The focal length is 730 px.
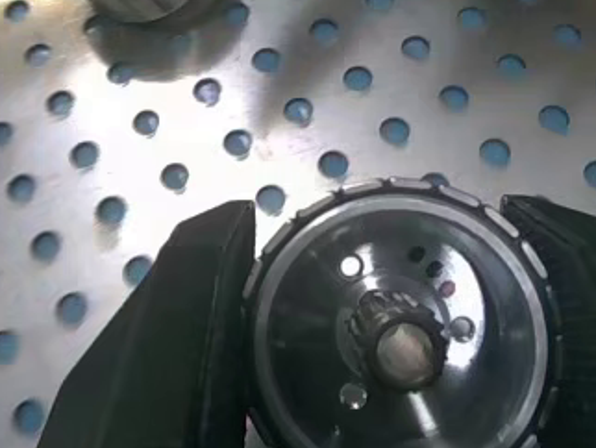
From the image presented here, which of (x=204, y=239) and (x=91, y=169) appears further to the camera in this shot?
(x=91, y=169)

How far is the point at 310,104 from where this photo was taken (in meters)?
0.152

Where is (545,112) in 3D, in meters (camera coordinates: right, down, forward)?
(0.050, -0.023, 0.145)

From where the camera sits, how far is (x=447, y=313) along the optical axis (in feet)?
0.294

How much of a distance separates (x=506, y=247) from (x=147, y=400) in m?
0.046

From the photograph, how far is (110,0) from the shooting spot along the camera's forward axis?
15.2 cm

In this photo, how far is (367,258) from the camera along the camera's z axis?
0.091 m

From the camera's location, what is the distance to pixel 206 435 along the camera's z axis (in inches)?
2.61

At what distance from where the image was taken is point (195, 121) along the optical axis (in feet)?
0.502

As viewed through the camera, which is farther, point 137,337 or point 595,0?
point 595,0

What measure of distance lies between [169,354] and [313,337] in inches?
0.95

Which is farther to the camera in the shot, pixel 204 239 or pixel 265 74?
pixel 265 74

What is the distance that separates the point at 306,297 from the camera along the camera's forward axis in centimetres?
9.1

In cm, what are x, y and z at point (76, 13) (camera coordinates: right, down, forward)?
(-5.1, -4.9, 16.5)

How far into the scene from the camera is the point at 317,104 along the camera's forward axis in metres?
0.151

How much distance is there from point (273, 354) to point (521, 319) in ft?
0.098

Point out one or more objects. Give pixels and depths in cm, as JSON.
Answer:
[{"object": "metal roller", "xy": [337, 324], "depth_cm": 9.1}]
